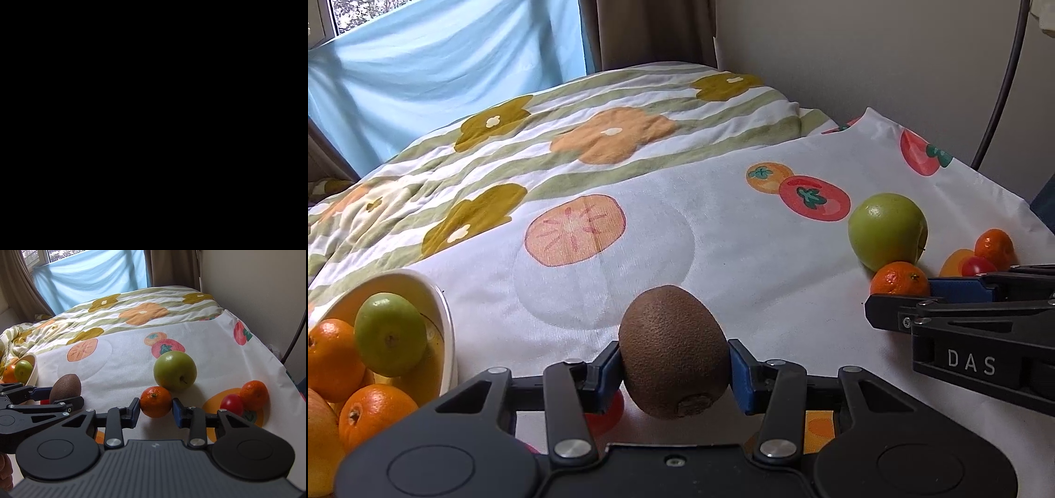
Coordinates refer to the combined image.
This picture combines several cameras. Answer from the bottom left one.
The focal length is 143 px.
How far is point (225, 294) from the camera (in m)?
0.87
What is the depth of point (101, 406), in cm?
18.7
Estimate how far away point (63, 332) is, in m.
0.82
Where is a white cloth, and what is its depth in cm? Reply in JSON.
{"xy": [123, 368], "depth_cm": 23.4}
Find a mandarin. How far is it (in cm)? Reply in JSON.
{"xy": [155, 401], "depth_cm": 12.9}
